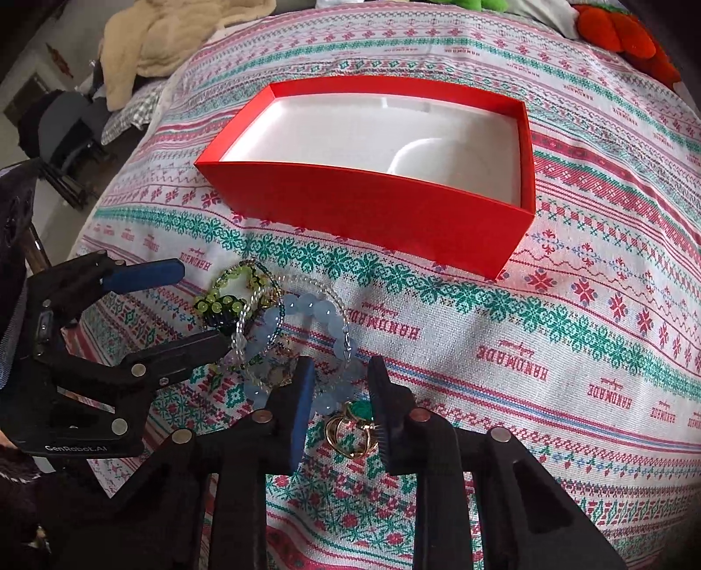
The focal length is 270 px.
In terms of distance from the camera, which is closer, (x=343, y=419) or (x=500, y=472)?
(x=500, y=472)

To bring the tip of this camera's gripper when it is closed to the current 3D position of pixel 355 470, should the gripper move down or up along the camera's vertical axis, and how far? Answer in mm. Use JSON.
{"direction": "down", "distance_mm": 46}

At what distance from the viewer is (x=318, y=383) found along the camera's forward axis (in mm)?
131

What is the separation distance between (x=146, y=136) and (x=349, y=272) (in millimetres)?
716

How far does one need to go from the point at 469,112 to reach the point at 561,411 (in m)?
0.170

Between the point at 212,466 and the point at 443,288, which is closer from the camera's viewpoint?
the point at 212,466

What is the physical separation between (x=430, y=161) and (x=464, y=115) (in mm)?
44

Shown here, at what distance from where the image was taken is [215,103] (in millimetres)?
266

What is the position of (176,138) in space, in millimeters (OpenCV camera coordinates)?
(-216, -204, 255)

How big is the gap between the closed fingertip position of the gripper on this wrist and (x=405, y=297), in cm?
4.6

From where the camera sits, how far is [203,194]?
0.182 meters

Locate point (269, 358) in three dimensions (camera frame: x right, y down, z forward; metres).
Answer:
(-0.041, 0.034, 0.143)

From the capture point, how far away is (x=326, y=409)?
0.412 ft

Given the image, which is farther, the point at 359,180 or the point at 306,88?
the point at 306,88

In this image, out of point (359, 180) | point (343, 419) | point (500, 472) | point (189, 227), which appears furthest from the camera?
point (189, 227)

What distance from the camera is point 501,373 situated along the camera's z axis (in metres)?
0.106

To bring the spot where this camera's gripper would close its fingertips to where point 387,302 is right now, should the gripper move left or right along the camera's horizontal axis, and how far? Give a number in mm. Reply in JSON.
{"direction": "right", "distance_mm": 21}

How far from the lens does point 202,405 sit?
0.138 m

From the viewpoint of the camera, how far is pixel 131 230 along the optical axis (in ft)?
0.705

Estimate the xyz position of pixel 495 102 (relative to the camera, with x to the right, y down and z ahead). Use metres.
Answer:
(0.088, -0.112, 0.107)

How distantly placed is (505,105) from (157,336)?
275 mm

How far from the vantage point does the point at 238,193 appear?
0.153 meters

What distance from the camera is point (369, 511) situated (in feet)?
0.303

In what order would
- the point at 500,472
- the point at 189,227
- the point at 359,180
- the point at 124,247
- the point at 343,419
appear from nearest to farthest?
the point at 500,472
the point at 359,180
the point at 343,419
the point at 189,227
the point at 124,247

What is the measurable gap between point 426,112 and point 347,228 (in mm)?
89

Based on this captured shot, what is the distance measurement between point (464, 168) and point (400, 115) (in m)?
0.057

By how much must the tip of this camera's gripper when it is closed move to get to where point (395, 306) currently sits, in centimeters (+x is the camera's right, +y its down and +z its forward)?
(2.5, -3.1, 0.2)
